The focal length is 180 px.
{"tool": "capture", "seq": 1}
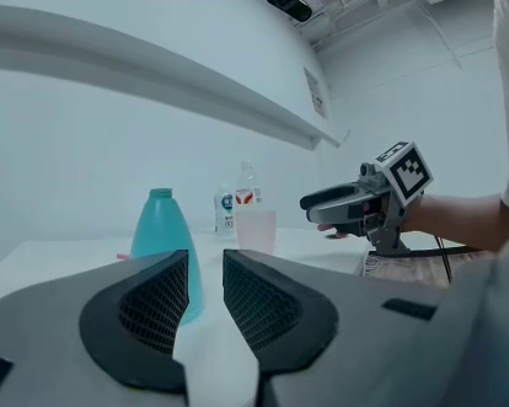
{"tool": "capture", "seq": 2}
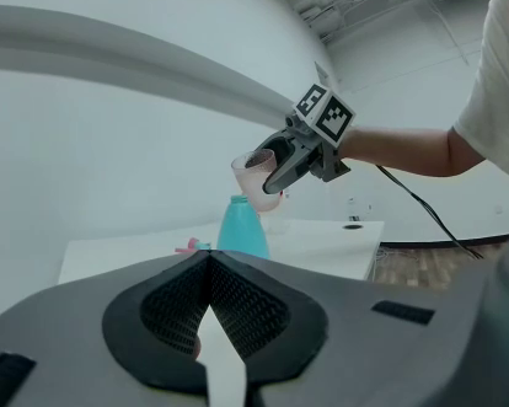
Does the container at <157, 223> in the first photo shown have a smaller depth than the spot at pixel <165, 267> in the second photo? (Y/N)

N

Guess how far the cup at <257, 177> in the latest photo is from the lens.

30.8 cm

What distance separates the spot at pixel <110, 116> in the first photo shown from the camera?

48.7 cm

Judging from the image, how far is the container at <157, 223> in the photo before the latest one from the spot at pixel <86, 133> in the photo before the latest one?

58.4 cm

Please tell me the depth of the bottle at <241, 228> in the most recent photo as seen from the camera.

25.2 cm

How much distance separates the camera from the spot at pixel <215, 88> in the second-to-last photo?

83.8 cm

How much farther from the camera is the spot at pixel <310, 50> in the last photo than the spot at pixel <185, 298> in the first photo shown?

157.7 cm

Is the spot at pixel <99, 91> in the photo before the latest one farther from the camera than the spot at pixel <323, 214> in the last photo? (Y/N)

N

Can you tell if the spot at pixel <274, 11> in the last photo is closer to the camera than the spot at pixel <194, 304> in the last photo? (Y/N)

N

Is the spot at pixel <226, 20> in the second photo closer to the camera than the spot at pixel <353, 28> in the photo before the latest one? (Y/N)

Y

